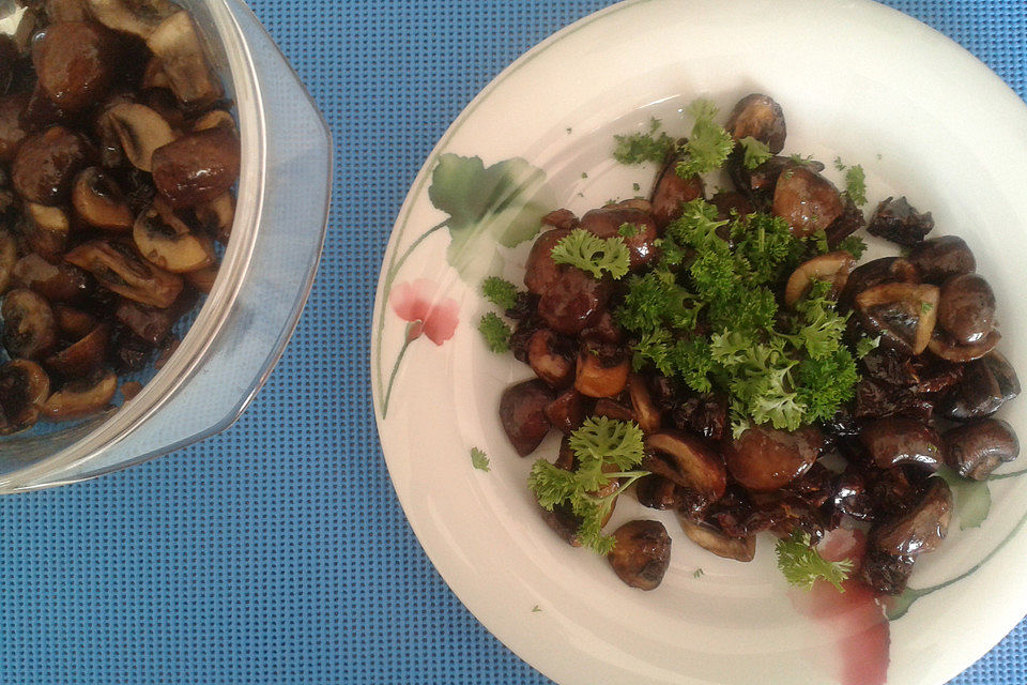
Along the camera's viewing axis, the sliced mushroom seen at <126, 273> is 260 mm out.
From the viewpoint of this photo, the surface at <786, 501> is 297 mm away.
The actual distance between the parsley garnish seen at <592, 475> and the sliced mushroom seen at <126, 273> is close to 161 mm.
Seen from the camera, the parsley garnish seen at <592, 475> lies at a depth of 289 mm.
